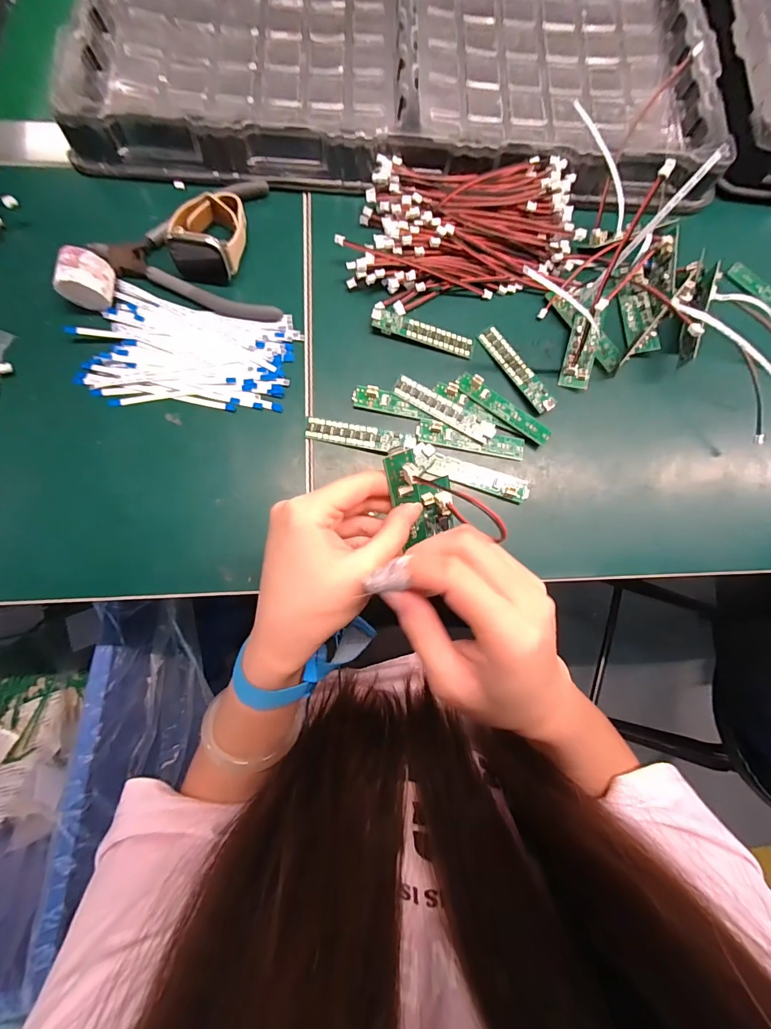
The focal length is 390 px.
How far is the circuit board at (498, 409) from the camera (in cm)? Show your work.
Opposite edges: (460, 377), (546, 442)
Real span parallel to the image plane: about 8.5 cm
Span in the image = sqrt((546 - 460)^2 + (442 - 377)^2) = 108 px
Depth = focal length * real span / span in the image = 390 * 8.5 / 108 = 30.7 cm
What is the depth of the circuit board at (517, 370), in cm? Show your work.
Opposite edges: (483, 331), (550, 411)
Real span parallel to the image plane: about 8.3 cm
Span in the image = sqrt((550 - 483)^2 + (411 - 331)^2) = 104 px
Depth = focal length * real span / span in the image = 390 * 8.3 / 104 = 31.1 cm
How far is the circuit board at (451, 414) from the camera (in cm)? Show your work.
Opposite edges: (395, 383), (493, 437)
Real span parallel to the image plane: about 8.7 cm
Span in the image = sqrt((493 - 395)^2 + (437 - 383)^2) = 112 px
Depth = focal length * real span / span in the image = 390 * 8.7 / 112 = 30.3 cm
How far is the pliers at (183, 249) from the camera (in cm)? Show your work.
Opposite edges: (87, 246), (282, 316)
Real span parallel to the image plane: about 16.2 cm
Span in the image = sqrt((282 - 87)^2 + (316 - 246)^2) = 207 px
Depth = focal length * real span / span in the image = 390 * 16.2 / 207 = 30.5 cm
